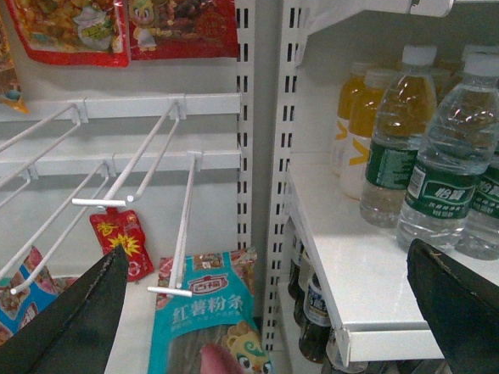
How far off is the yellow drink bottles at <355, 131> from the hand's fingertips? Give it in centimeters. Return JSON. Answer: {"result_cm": 40.3}
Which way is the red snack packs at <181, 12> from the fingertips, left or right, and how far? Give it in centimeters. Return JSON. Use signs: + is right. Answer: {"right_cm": -7.3}
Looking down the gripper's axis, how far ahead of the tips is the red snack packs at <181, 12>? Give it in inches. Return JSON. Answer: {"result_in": 15.9}
